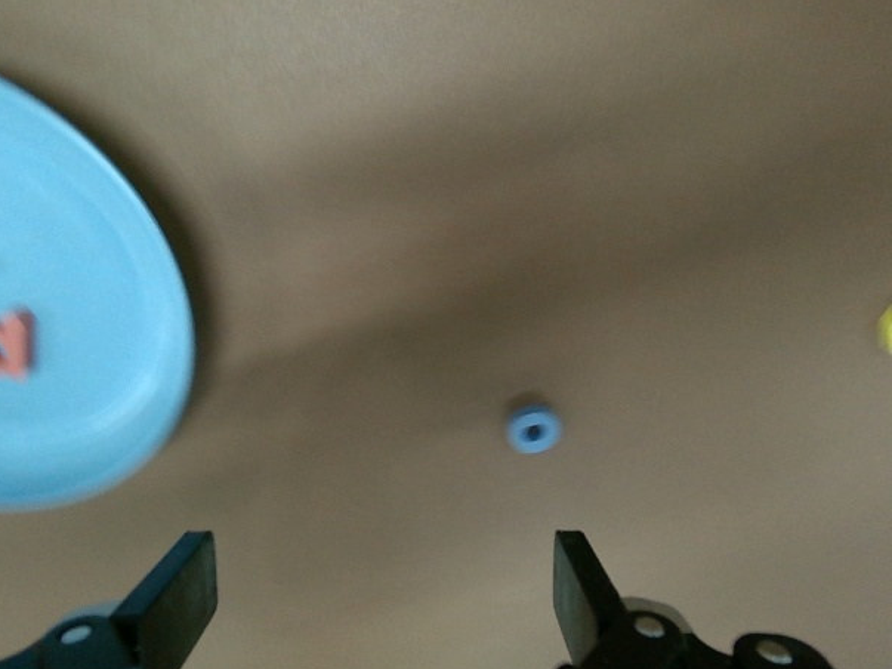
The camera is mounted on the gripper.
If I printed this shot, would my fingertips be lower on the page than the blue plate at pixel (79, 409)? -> Yes.
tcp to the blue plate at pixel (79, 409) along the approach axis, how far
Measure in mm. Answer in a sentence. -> To be level with the blue plate, the gripper must still advance 108 millimetres.
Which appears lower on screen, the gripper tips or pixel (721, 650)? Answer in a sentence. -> In the photo, pixel (721, 650) appears lower than the gripper tips.
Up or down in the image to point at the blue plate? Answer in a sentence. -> For the fingers to point right at the blue plate, the wrist-cam view says move up.
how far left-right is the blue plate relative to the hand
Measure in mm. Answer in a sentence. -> With respect to the gripper tips, the lateral displacement of the blue plate is 154 millimetres left.
